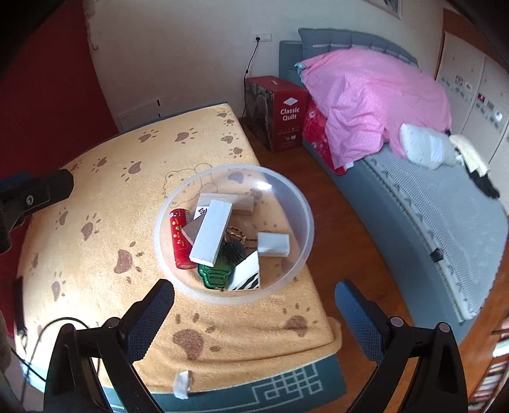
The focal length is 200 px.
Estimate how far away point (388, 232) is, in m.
0.88
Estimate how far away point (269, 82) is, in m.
1.21
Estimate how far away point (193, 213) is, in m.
0.31
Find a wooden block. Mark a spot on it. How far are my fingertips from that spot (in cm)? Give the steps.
Where the fingertips would meet: pixel (257, 277), depth ≈ 12.9 cm
Wooden block: pixel (209, 238), depth ≈ 23.6 cm
Ahead = object depth − fingertip depth = 23.6 − 12.9 = 10.7 cm
Right of the fingertips ≈ -5.8 cm
Down from the fingertips ≈ -1.8 cm
Total distance = √(ahead² + right² + down²) = √(10.7² + (-5.8)² + (-1.8)²) = 12.3 cm
